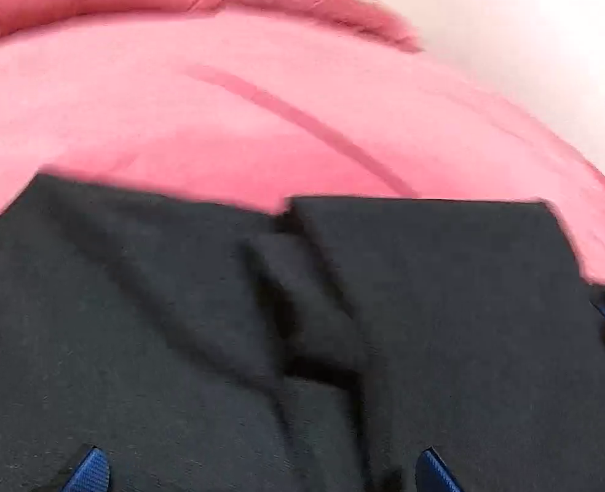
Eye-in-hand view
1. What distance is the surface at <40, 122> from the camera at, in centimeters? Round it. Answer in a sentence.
Measured from the camera, the surface at <40, 122> is 29 cm away.
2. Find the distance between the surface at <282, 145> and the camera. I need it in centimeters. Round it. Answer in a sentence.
The camera is separated from the surface at <282, 145> by 31 cm.
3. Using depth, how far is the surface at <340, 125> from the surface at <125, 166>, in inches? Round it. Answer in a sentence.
Taking depth into account, the surface at <340, 125> and the surface at <125, 166> are 9 in apart.
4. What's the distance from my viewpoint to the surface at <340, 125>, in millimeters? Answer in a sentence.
From the viewpoint of this photo, the surface at <340, 125> is 381 mm away.
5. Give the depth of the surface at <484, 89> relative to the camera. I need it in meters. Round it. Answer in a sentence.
Seen from the camera, the surface at <484, 89> lies at a depth of 0.96 m.
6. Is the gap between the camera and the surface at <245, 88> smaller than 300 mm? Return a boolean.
False
